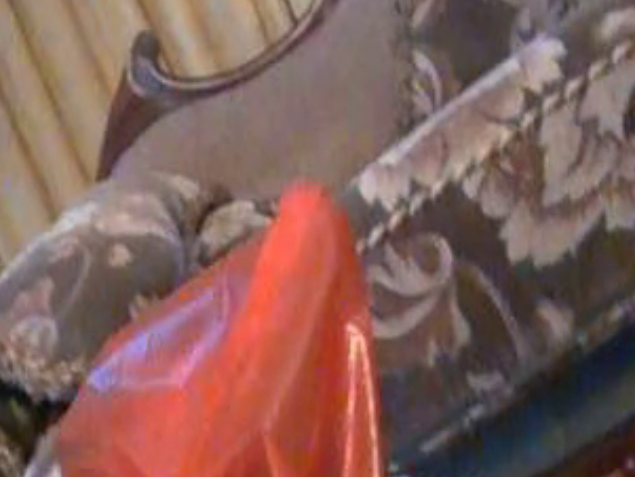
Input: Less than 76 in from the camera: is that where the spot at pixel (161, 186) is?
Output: Yes.
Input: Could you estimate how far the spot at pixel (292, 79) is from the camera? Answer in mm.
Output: 1621 mm.
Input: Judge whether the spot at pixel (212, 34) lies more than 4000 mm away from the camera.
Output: No.
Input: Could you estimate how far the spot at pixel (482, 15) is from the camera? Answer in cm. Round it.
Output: 125 cm.
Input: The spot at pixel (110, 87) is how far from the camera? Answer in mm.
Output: 2350 mm.
